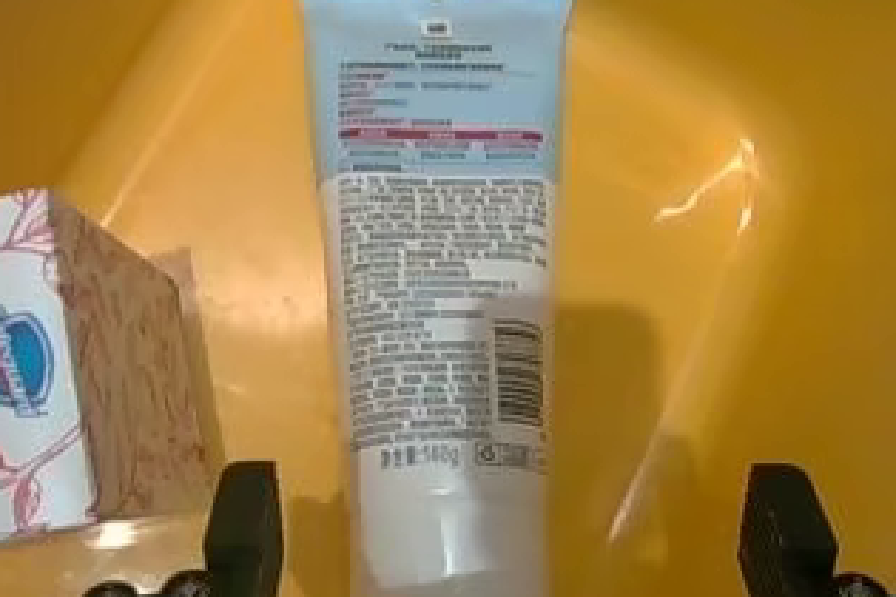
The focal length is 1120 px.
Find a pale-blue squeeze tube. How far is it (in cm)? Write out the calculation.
Position in the image: (436, 280)
Edges: (334, 304), (547, 304)
Apparent size = 547 − 334 = 213 px
Physical size ≈ 5.0 cm
Depth = focal length × physical size ÷ apparent size = 1120 × 5.0 ÷ 213 = 26.3 cm
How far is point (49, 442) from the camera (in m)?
0.193
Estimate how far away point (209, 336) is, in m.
0.302
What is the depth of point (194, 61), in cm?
31.1
